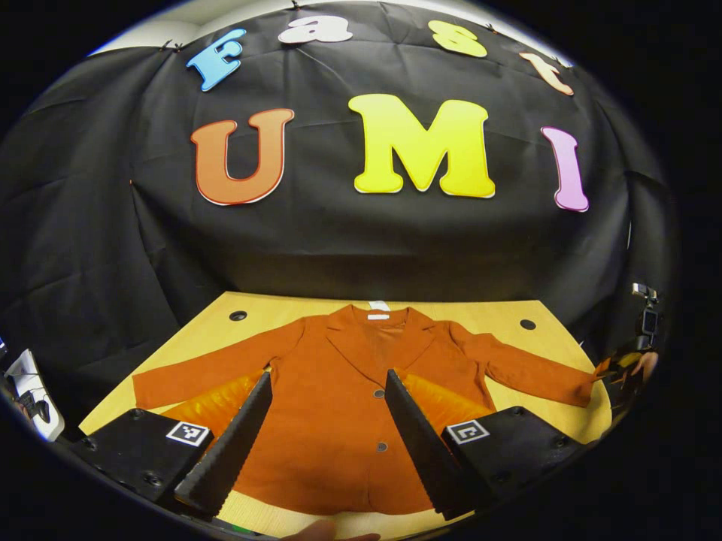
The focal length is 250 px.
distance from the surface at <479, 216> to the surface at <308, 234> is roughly forty-two centimetres
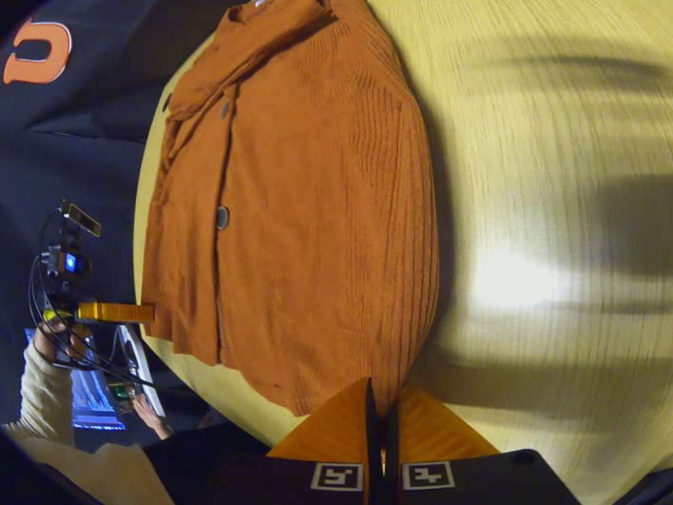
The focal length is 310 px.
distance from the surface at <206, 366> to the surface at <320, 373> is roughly twenty-three centimetres
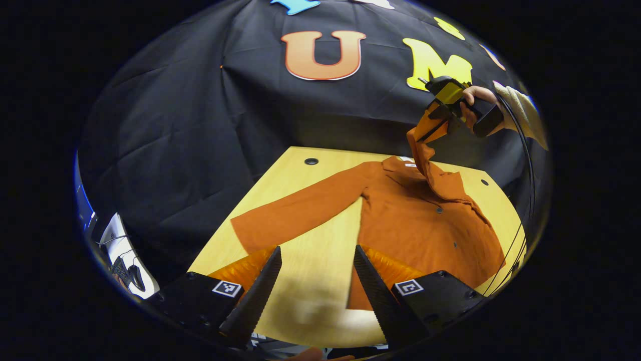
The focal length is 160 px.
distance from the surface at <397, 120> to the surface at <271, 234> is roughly fifty-eight centimetres
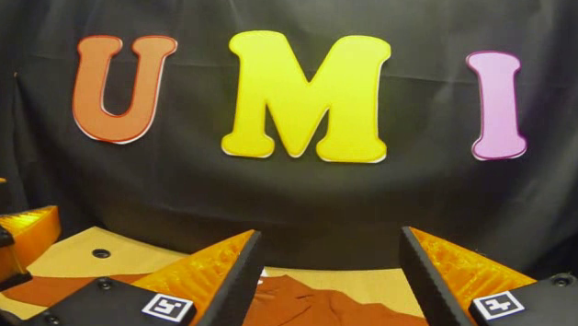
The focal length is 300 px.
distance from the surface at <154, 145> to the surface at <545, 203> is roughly one hundred ten centimetres
